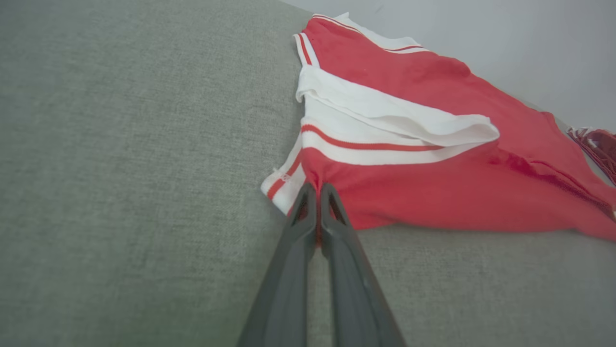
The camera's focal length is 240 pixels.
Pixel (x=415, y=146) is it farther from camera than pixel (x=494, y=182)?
no
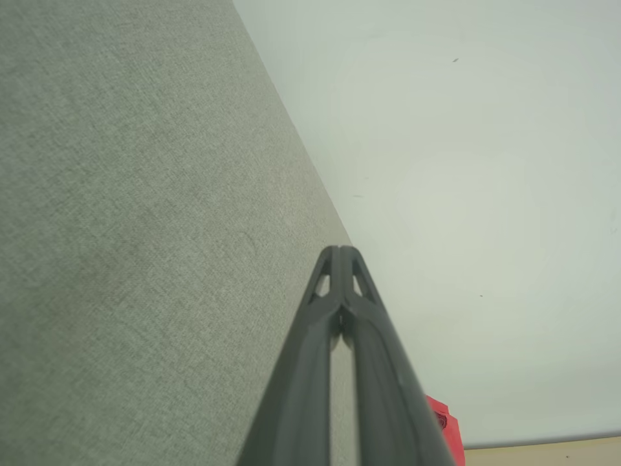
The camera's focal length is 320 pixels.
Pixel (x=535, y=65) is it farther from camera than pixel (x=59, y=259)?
yes
